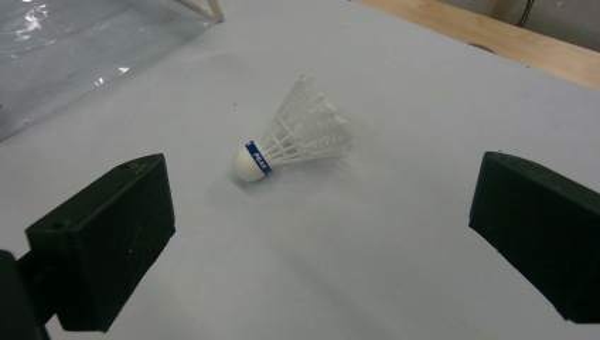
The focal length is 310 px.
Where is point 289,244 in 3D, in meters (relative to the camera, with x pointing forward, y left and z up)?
(0.197, 0.006, -0.047)

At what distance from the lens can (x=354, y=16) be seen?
0.34m

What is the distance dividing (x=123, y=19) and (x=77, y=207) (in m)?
0.37

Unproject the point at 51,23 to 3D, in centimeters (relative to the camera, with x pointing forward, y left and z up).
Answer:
(34.9, 28.2, 16.8)

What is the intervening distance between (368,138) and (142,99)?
0.20m

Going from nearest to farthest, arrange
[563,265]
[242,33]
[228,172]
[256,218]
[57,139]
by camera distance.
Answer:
1. [563,265]
2. [256,218]
3. [228,172]
4. [57,139]
5. [242,33]

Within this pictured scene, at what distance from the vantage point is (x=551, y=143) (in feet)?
0.78

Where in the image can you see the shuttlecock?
[295,139]

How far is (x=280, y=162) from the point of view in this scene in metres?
0.23

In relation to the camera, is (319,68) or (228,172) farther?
(319,68)

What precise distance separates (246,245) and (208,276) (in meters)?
0.03

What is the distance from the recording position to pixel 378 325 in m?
0.17

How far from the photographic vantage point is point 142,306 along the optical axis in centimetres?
17.8

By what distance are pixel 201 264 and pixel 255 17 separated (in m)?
0.28

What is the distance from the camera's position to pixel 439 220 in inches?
8.04

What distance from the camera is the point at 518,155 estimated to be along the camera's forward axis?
0.23m

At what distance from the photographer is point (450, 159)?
0.757 ft

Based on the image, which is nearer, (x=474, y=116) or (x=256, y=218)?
(x=256, y=218)
